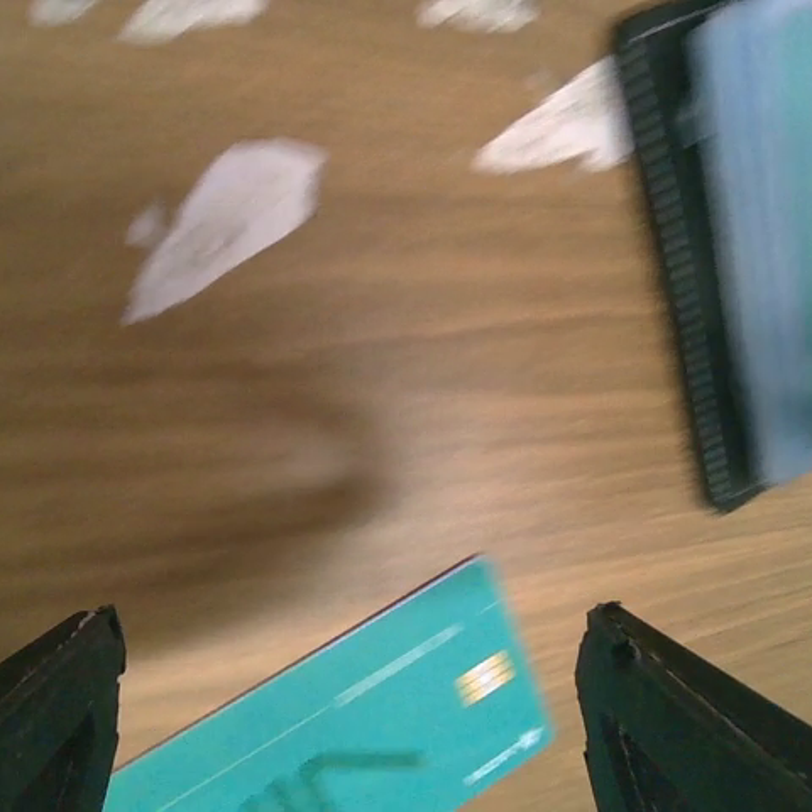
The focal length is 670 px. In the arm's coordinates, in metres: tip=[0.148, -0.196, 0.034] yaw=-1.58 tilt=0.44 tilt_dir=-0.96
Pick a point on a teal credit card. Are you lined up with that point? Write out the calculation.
Teal credit card: pixel (415, 709)
Going straight down, the gripper lands at: (293, 575)
Offset right in the picture ≈ 0.025 m
Offset up in the picture ≈ -0.034 m
Picture right, in the arm's axes = (cos(yaw), sin(yaw)) = (cos(-1.58), sin(-1.58)) = (-0.009, -1.000)
Picture up, in the arm's axes = (-sin(yaw), cos(yaw)) = (1.000, -0.009)
Move = offset right · picture right + offset up · picture up = 0.025 · (-0.009, -1.000) + (-0.034) · (1.000, -0.009) = (-0.034, -0.025) m
Goal = tip + move = (0.148, -0.196) + (-0.034, -0.025) = (0.114, -0.221) m
Distance to move = √((-0.034)² + (-0.025)²) = 0.042 m
Lined up (within 0.02 m)? 0.042 ≥ 0.02, so no
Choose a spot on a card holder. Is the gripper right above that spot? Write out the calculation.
Card holder: pixel (652, 43)
Going straight down, the gripper lands at: (293, 575)
Offset right in the picture ≈ 0.067 m
Offset up in the picture ≈ 0.094 m
Picture right, in the arm's axes = (cos(yaw), sin(yaw)) = (cos(-1.58), sin(-1.58)) = (-0.009, -1.000)
Picture up, in the arm's axes = (-sin(yaw), cos(yaw)) = (1.000, -0.009)
Move = offset right · picture right + offset up · picture up = 0.067 · (-0.009, -1.000) + 0.094 · (1.000, -0.009) = (0.093, -0.068) m
Goal = tip + move = (0.148, -0.196) + (0.093, -0.068) = (0.241, -0.264) m
Distance to move = √(0.093² + (-0.068)²) = 0.115 m
Lined up (within 0.02 m)? 0.115 ≥ 0.02, so no
